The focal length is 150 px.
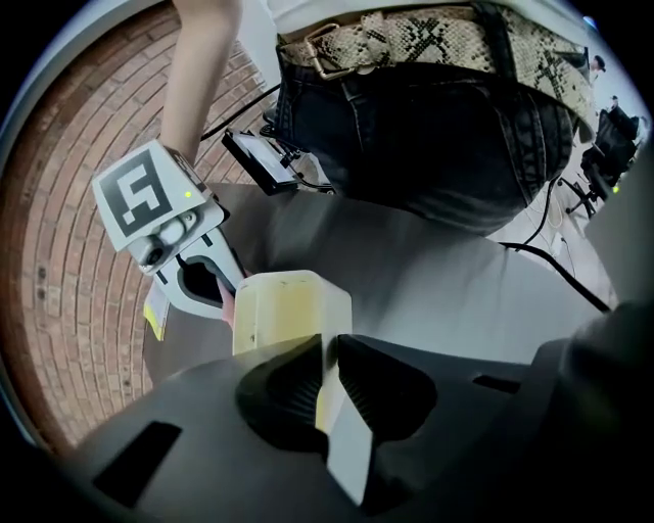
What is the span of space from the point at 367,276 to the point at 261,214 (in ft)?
0.779

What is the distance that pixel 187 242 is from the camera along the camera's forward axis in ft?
0.382

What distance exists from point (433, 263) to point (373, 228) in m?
0.093

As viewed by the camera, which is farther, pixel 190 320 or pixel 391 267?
pixel 190 320

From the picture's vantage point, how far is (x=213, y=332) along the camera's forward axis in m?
0.244

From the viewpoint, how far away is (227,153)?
0.496 meters

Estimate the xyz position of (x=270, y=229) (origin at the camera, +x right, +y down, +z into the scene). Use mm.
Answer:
(-106, -55, 269)

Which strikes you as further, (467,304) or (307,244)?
(307,244)

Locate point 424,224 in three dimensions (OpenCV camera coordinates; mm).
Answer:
(133, -49, 191)

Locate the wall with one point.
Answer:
(87,225)

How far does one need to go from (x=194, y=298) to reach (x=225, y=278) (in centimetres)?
4.1

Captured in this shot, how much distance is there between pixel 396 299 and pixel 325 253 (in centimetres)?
11.4

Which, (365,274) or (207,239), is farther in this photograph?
(365,274)

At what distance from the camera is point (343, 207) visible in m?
0.235

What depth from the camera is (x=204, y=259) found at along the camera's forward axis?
0.130m

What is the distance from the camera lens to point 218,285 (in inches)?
6.37

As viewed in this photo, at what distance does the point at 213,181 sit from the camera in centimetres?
49.8

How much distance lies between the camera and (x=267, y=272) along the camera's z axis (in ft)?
0.800
